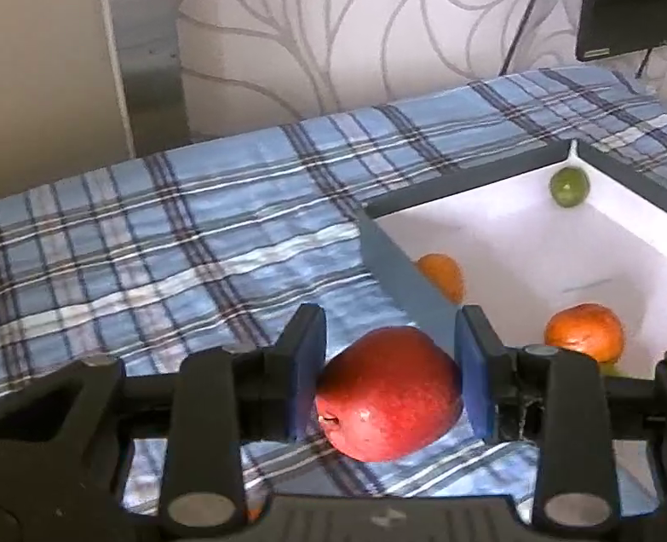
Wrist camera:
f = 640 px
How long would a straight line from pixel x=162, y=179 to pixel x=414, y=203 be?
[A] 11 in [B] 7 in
[B]
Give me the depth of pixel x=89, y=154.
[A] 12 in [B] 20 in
[B]
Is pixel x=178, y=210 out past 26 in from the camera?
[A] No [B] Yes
[A]
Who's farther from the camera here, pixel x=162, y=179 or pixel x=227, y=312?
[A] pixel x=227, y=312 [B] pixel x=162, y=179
[B]
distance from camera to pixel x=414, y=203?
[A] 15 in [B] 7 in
[A]
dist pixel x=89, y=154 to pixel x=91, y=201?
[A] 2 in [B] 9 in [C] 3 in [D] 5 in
[D]
